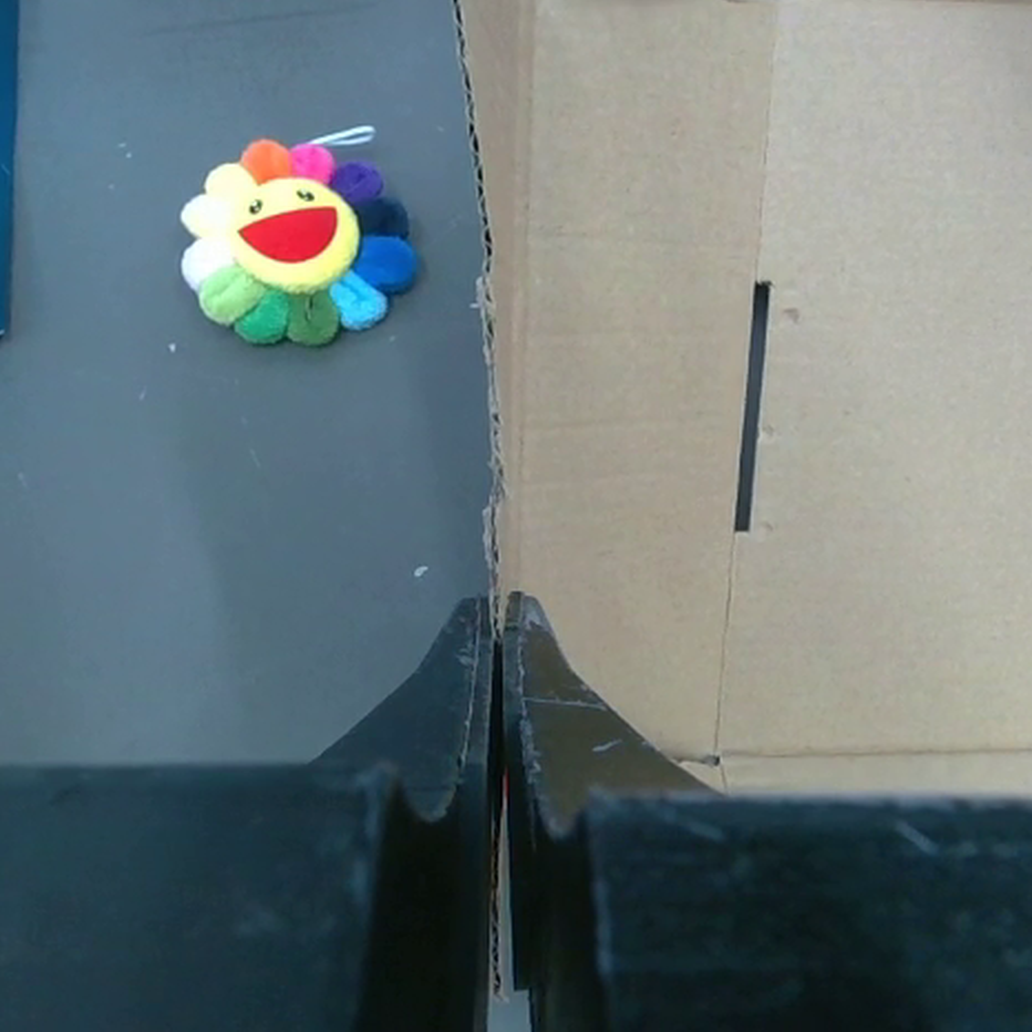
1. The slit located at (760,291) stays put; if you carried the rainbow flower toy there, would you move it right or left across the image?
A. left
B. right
B.
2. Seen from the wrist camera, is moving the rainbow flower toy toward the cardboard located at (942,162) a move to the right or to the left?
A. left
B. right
B.
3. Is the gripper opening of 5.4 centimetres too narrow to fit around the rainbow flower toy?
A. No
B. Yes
B.
